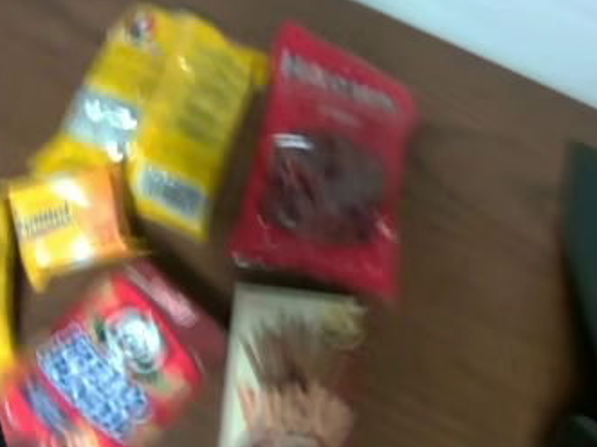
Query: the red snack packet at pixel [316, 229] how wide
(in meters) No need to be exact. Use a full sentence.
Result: The span of the red snack packet at pixel [316, 229] from edge to edge is 0.10 m.
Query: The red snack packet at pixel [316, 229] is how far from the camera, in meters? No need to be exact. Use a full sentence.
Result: The red snack packet at pixel [316, 229] is at a depth of 0.37 m.
